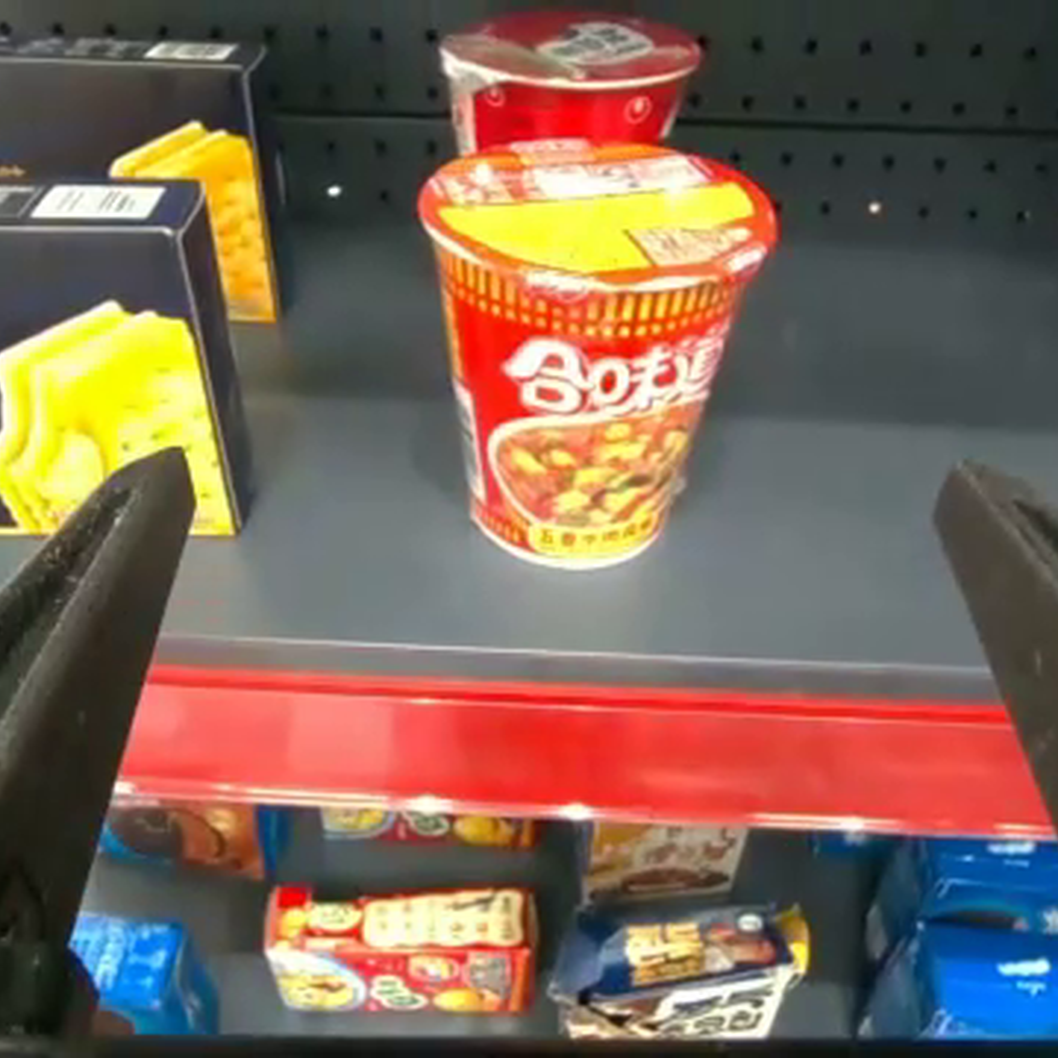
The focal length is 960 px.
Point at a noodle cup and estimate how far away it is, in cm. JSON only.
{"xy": [601, 239], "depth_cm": 22.9}
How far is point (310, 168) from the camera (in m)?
0.448
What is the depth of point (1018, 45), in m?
0.417
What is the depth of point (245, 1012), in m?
0.564
